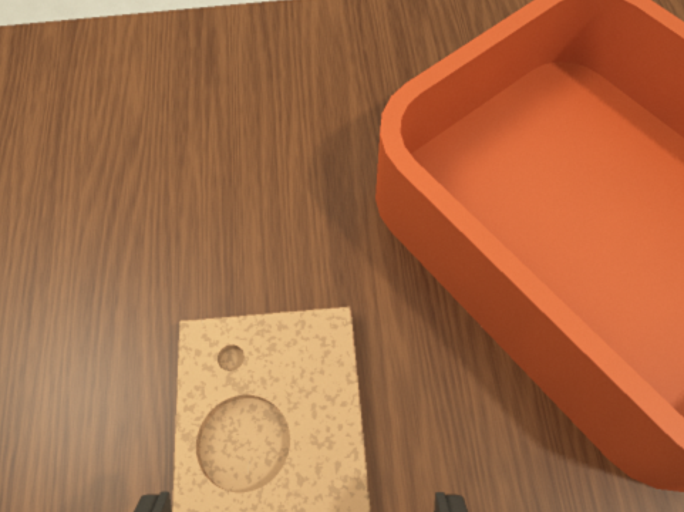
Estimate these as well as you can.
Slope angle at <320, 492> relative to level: 0°
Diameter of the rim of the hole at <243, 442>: 3 cm
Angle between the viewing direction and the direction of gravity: 26°
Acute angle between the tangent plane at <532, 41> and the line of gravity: 0°
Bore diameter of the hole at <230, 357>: 1 cm
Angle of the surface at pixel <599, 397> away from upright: 0°
